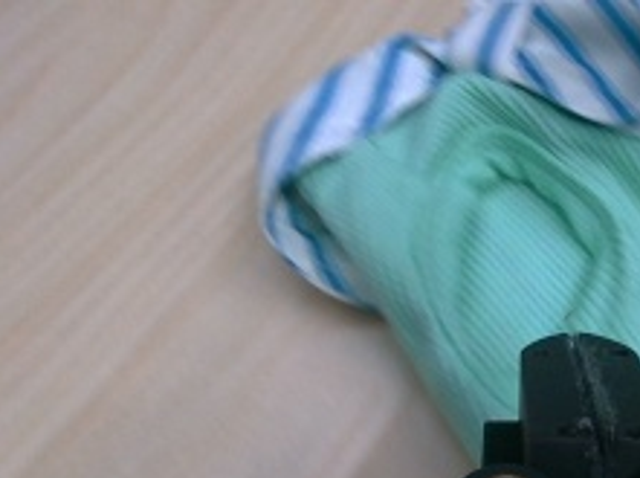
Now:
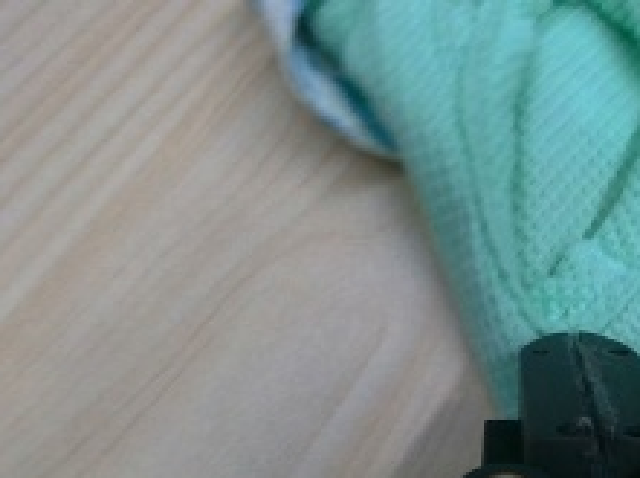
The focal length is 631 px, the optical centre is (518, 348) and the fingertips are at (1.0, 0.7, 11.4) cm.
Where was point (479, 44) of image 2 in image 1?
[434, 203]
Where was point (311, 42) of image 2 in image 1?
[293, 195]
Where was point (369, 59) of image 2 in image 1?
[342, 209]
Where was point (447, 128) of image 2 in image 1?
[412, 257]
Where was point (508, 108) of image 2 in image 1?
[455, 246]
